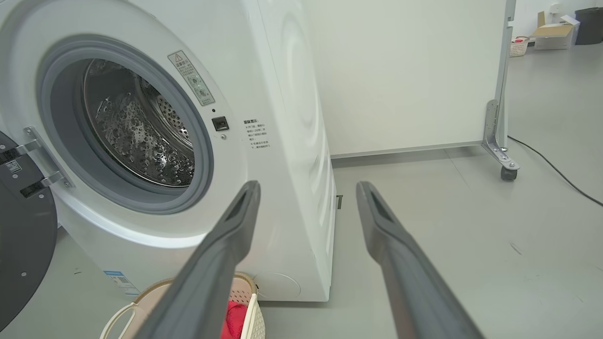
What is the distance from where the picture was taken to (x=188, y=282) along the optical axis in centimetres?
6.2

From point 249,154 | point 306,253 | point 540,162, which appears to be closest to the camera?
point 249,154

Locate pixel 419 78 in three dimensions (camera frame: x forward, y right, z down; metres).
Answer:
(0.787, 0.376, -0.289)

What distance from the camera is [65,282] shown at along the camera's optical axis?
2.506 feet

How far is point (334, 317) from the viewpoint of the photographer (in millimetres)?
511

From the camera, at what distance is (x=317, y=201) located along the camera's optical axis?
51.4 centimetres

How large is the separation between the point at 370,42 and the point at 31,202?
882 mm

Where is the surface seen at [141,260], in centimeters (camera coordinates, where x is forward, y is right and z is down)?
(52.6, -34.8, 19.7)

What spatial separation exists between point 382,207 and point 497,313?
1.817 ft

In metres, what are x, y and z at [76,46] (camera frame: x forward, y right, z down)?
(0.313, -0.303, -0.166)

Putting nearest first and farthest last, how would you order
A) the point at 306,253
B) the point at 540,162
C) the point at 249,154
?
the point at 249,154
the point at 306,253
the point at 540,162

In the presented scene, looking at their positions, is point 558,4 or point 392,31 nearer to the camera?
point 392,31

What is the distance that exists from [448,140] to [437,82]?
8.64 inches

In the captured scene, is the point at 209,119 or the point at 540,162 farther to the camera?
the point at 540,162

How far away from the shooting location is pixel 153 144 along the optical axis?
1.780 ft

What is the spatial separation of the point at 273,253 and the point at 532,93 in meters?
1.61

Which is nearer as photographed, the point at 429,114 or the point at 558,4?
the point at 429,114

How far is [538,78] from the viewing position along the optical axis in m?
1.44

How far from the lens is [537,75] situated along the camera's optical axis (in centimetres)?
148.8

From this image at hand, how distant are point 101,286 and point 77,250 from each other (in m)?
0.31

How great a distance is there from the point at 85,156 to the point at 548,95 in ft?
6.04

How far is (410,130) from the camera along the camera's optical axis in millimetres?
885

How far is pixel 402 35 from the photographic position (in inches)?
28.58
